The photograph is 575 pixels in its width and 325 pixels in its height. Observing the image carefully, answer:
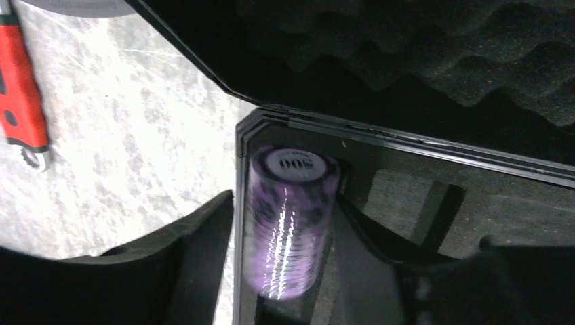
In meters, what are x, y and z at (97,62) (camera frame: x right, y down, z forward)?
(-0.138, -0.070, 0.207)

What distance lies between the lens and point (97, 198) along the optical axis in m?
0.278

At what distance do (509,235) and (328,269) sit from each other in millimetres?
98

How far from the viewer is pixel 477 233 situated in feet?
0.448

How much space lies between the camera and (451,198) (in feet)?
0.474

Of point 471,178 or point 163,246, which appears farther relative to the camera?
point 471,178

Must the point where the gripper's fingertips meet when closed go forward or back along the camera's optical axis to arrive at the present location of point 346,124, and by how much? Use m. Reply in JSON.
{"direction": "back", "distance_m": 0.024}

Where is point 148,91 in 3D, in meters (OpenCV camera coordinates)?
(-0.103, -0.049, 0.208)

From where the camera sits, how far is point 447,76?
10.6cm

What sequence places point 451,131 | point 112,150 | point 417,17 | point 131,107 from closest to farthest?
point 417,17 < point 451,131 < point 131,107 < point 112,150

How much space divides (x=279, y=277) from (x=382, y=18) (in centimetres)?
11.0

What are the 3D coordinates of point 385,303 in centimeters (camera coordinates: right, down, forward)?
(2.0, 3.0, 6.2)

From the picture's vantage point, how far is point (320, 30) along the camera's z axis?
103 mm

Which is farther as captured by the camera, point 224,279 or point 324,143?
point 224,279

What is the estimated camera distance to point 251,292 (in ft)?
0.658

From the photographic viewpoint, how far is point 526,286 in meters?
0.031

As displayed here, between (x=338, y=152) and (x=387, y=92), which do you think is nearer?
(x=387, y=92)

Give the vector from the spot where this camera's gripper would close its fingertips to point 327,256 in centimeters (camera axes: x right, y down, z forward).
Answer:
(2.5, 3.6, 1.8)

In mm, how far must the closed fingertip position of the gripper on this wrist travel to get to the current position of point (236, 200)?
28

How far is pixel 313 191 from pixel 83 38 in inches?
7.84

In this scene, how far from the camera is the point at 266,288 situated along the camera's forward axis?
135mm

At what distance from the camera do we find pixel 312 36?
10.7 cm

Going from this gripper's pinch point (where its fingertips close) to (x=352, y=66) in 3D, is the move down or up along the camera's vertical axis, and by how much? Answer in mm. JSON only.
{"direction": "up", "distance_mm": 55}

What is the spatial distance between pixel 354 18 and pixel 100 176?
0.858 feet

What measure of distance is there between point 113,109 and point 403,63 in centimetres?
21.3

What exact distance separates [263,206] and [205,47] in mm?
64

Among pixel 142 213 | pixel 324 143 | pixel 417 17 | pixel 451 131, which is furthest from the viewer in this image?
pixel 142 213
